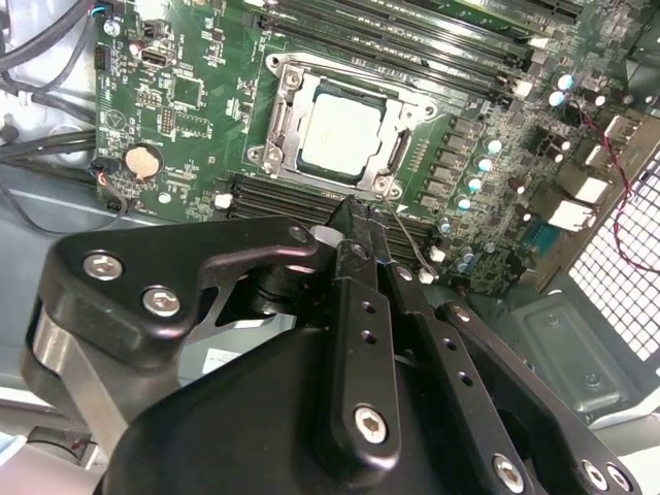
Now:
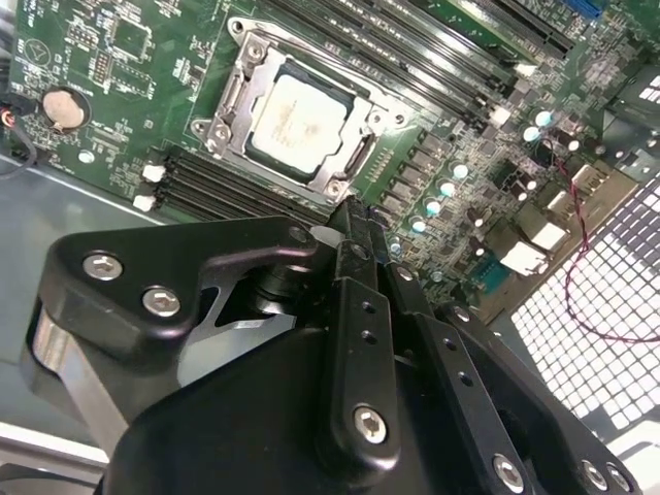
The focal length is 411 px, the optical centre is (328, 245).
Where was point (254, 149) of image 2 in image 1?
[304, 163]
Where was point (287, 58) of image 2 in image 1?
[321, 79]
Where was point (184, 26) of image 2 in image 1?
[229, 71]
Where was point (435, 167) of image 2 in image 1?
[470, 147]
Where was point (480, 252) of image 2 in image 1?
[527, 217]
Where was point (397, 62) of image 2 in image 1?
[419, 61]
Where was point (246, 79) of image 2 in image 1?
[289, 105]
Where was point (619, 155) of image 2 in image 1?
[648, 100]
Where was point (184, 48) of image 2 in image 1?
[232, 90]
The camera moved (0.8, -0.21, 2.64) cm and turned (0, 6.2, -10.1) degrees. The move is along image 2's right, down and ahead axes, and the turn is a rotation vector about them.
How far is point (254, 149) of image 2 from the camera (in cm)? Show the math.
Match in image 1: (304, 163)
Lens distortion: small
Corrected for the turn = (304, 163) rotated by (0, -6.2, 10.1) degrees = (274, 155)
Parallax in x = 274 - 254 = 20 px
Pixels from centre = 274 - 328 = -54 px
Depth = (focal length · move right - pixels from centre · move ahead) / parallax = (411 · 0.8 - (-54) · 2.64) / 20 = (328.8 - (-142.56)) / 20 = 471.36 / 20 = 23.6 cm
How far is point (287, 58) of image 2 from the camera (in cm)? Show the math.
Match in image 1: (321, 79)
Lens distortion: small
Corrected for the turn = (321, 79) rotated by (0, -6.2, 10.1) degrees = (306, 76)
Parallax in x = 306 - 287 = 19 px
Pixels from centre = 306 - 328 = -22 px
Depth = (focal length · move right - pixels from centre · move ahead) / parallax = (411 · 0.8 - (-22) · 2.64) / 19 = (328.8 - (-58.08)) / 19 = 386.88 / 19 = 20.4 cm
